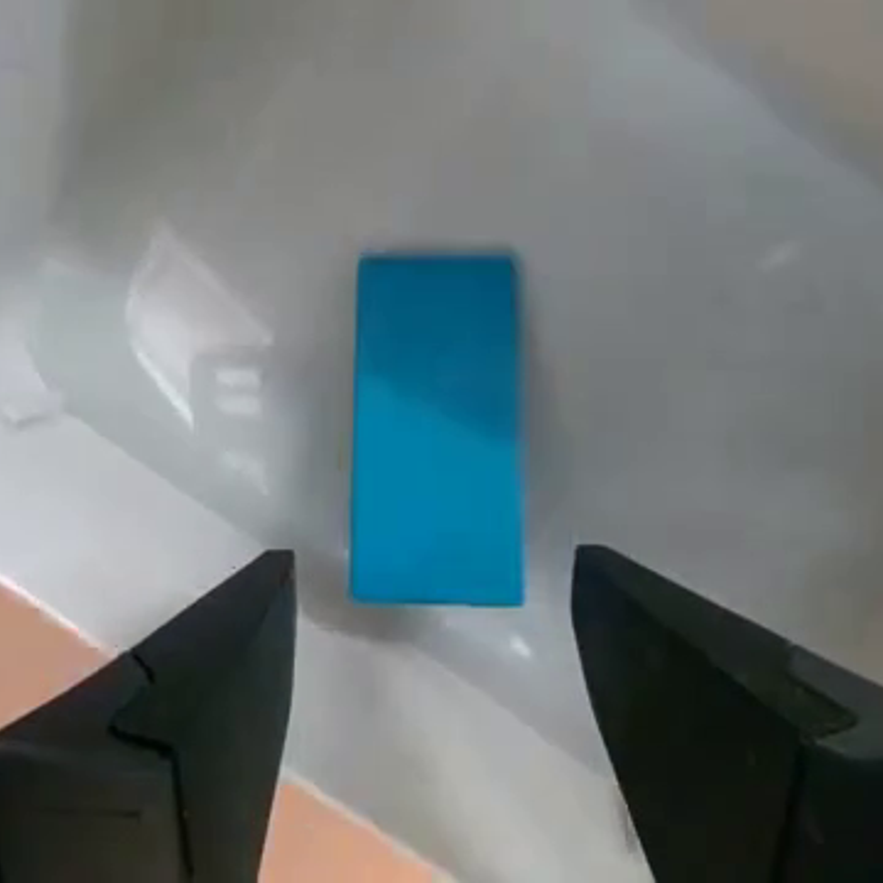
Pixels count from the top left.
You point straight at the white bin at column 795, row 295 after moving 2.7 in to the right and 1.2 in up.
The along-axis distance from the fingertips to the white bin works out to 2.0 in.
To line up on the blue bar, the camera view shows the gripper should go up.
